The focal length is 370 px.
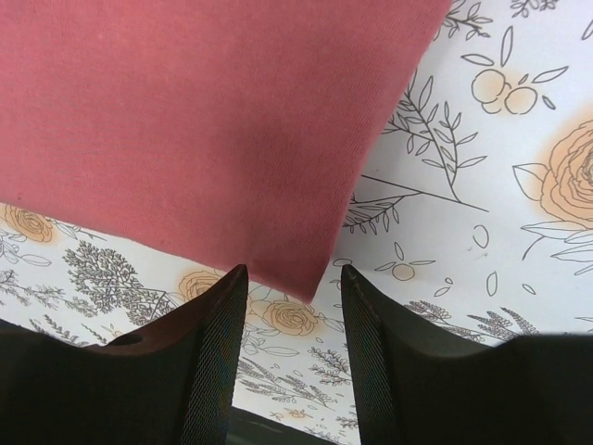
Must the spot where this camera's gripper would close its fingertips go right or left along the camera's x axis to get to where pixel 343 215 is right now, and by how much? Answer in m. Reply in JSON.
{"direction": "right", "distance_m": 0.018}

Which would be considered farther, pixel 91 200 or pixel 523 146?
pixel 91 200

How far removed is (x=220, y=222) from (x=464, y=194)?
0.294 ft

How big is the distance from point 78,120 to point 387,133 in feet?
0.353

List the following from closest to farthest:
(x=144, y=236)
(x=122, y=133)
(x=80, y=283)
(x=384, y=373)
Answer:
1. (x=384, y=373)
2. (x=122, y=133)
3. (x=144, y=236)
4. (x=80, y=283)

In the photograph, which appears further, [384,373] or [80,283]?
[80,283]

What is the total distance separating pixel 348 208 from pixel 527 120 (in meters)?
0.064

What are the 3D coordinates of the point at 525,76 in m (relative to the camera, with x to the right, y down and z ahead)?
(0.065, -0.042, 0.102)

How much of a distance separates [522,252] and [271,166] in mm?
98

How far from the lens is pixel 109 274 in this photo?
0.200 metres

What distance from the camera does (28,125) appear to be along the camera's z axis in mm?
132

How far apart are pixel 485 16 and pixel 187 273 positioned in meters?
0.160

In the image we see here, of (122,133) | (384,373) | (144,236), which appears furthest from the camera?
(144,236)

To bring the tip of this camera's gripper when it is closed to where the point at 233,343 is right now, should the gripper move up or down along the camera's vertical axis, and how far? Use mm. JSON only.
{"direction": "down", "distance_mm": 18}

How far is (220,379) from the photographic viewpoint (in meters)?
0.096

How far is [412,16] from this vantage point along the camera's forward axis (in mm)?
95

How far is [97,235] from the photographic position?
18.3 cm

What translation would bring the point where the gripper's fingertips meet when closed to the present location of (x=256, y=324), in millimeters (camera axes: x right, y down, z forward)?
(-20, 33, 46)

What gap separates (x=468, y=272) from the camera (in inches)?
5.69

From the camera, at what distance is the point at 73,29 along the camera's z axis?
0.361 feet

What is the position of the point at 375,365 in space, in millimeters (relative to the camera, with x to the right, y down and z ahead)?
(18, 31, 81)

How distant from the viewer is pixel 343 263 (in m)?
0.157

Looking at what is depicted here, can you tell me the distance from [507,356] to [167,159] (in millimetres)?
120

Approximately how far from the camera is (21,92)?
12.5 cm

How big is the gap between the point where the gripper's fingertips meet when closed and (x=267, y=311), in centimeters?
4.7

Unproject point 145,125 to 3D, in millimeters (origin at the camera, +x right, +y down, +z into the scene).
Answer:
(-51, -34, 123)
